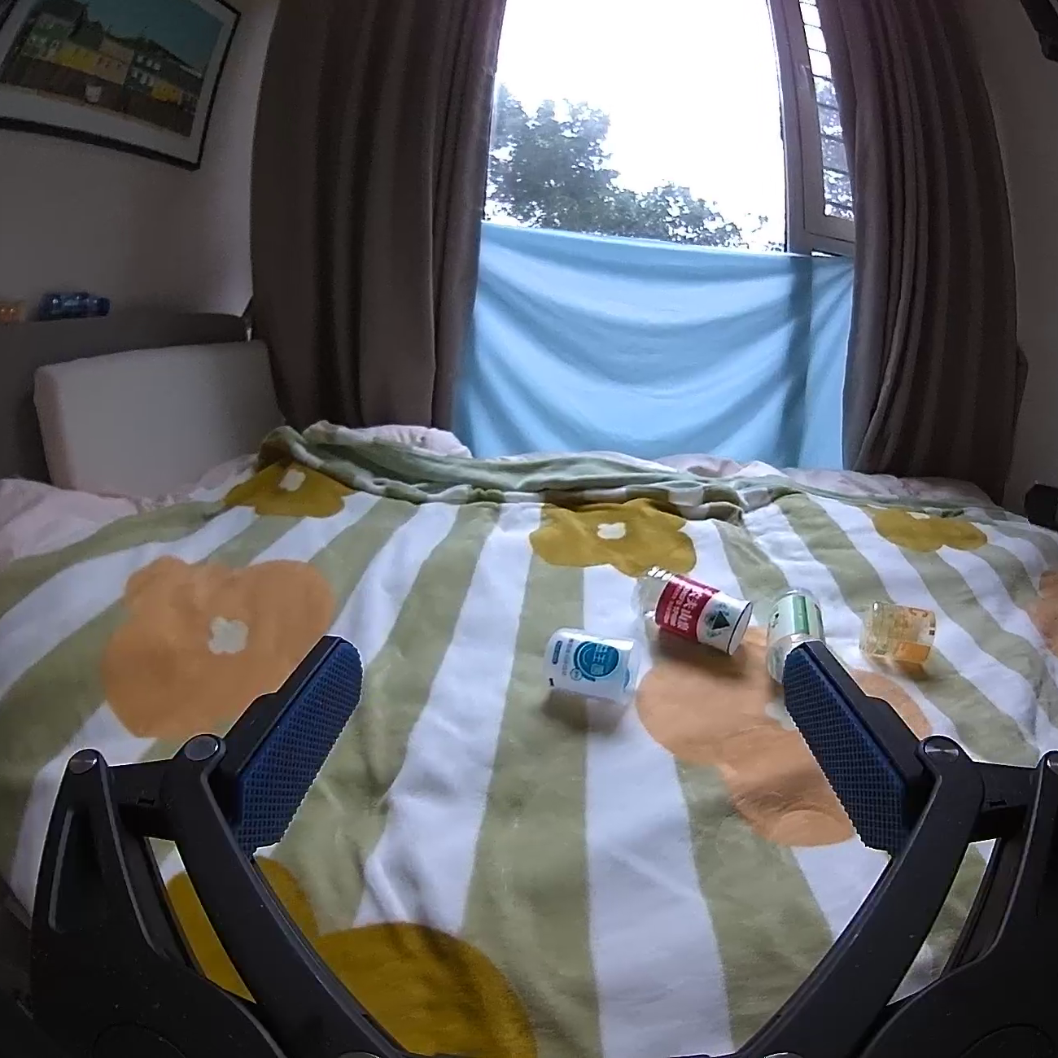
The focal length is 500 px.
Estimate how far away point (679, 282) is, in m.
1.20
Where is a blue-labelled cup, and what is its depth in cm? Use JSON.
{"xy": [592, 666], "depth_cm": 40.2}
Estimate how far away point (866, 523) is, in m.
0.73
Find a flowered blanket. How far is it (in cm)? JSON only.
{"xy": [445, 814], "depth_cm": 28.6}
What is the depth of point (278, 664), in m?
0.40
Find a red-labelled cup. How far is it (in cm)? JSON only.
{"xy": [694, 611], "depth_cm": 48.9}
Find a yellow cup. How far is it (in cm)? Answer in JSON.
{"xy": [898, 638], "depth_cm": 43.7}
